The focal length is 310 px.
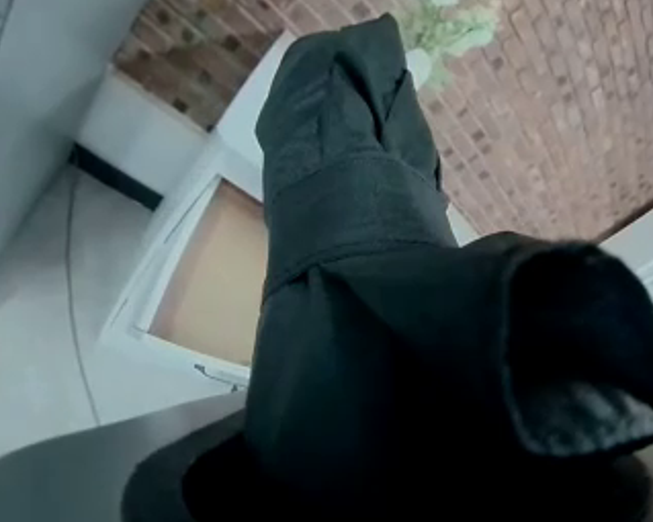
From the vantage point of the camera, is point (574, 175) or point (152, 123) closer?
point (152, 123)

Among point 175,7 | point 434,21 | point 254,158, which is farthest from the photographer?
point 175,7

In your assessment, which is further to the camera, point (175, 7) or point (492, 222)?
point (492, 222)

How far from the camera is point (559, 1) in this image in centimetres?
55.0

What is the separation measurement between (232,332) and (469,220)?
110.0 centimetres

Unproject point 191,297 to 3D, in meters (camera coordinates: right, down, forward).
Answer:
(-0.216, 0.060, 0.491)

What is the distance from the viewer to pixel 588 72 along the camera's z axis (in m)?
0.70

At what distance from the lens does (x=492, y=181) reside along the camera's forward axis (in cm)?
107.8

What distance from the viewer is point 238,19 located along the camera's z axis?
0.66m

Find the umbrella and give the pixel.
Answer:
(367,250)

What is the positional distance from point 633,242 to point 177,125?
220.5 centimetres

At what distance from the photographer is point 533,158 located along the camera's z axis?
995mm

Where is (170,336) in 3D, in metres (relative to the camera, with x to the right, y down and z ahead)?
(-0.239, 0.116, 0.462)

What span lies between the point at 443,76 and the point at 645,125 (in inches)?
49.16

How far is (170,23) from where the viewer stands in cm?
65.0

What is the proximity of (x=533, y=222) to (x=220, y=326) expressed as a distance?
4.691 ft

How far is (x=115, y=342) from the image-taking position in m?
0.73

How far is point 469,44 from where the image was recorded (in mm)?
435

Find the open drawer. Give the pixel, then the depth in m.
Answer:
[218,273], 0.525 m
